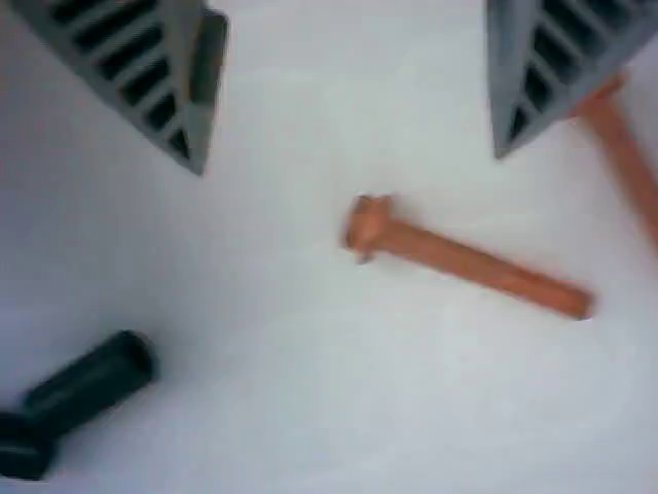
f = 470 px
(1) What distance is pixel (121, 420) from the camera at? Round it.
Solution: 25 centimetres
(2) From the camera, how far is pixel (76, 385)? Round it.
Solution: 24 centimetres
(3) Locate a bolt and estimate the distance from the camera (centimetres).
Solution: (467, 266), 26 centimetres
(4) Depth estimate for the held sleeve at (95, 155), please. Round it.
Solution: held sleeve not visible
